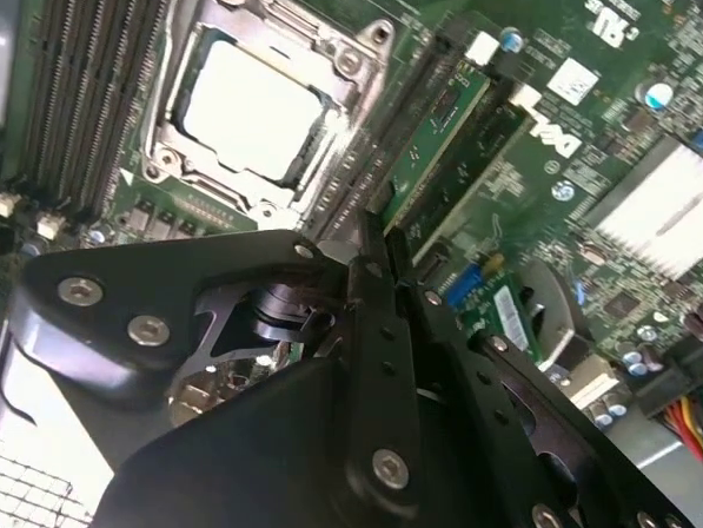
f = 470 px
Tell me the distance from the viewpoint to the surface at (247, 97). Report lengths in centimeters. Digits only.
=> 17.0
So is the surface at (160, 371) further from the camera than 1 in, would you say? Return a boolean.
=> True
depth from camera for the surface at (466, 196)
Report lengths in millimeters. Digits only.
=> 160
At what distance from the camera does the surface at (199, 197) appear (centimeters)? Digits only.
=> 20.2
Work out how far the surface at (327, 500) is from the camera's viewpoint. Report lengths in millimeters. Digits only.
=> 64
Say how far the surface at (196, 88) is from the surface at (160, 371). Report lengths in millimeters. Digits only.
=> 133
